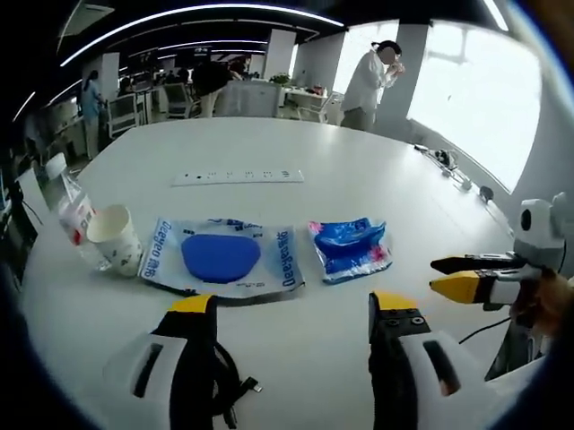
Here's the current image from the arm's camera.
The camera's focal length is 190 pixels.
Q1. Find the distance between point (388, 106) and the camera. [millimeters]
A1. 2210 mm

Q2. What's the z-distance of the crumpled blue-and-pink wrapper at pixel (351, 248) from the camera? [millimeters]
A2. 269 mm

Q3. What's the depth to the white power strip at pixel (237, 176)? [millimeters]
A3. 399 mm

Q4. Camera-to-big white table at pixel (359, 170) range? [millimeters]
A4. 537 mm

